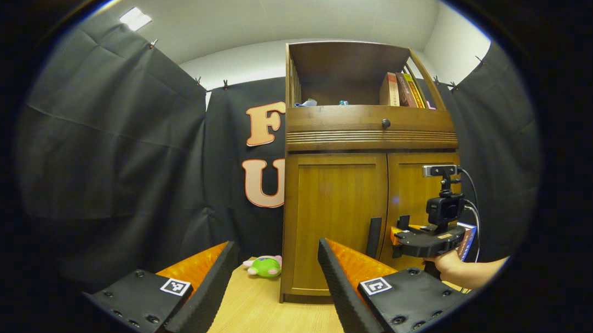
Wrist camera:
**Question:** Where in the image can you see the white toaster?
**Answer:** There isn't a white toaster in this view.

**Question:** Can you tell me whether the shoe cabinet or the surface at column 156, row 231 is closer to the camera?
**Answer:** That's the shoe cabinet.

